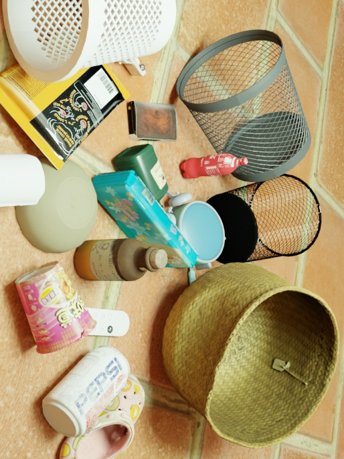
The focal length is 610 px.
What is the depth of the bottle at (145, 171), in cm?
108.9
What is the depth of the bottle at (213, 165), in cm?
118.8
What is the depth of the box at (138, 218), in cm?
105.9
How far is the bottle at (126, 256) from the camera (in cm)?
96.3
